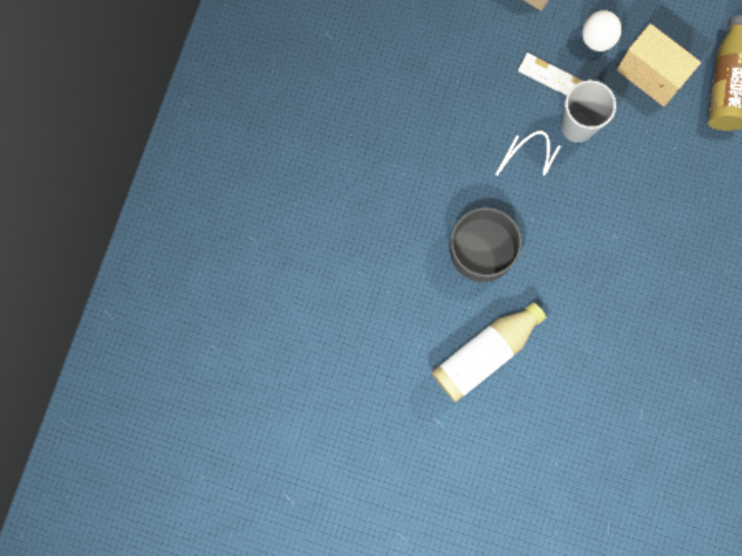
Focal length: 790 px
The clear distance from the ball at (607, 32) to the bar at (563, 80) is 5 cm.
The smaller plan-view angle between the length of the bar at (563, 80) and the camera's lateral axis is 29°.
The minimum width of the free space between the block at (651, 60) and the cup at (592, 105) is 7 cm.
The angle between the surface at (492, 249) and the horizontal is 0°.
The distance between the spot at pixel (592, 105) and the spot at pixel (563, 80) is 7 cm.
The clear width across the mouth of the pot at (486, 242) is 9 cm.
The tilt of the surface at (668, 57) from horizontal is 0°.
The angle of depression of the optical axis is 79°.
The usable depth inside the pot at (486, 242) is 5 cm.
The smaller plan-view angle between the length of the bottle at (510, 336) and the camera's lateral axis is 38°.
